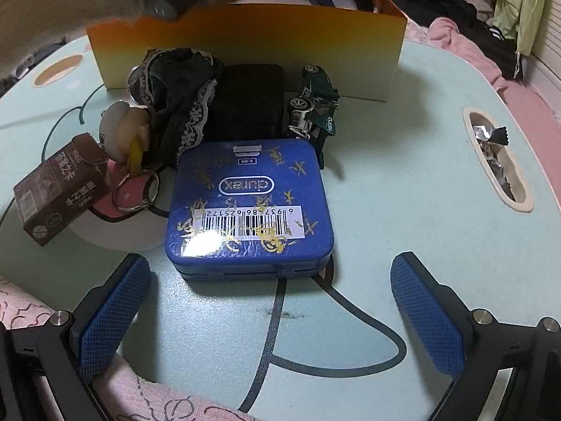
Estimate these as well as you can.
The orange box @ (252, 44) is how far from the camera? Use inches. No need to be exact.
About 7 in.
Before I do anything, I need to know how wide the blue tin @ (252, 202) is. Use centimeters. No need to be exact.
About 6 cm.
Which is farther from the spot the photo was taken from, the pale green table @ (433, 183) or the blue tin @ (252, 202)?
The pale green table.
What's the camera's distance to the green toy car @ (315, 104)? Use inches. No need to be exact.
About 6 in.
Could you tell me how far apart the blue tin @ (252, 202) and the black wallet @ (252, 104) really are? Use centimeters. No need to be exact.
About 6 cm.
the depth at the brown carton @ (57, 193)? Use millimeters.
About 118 mm.
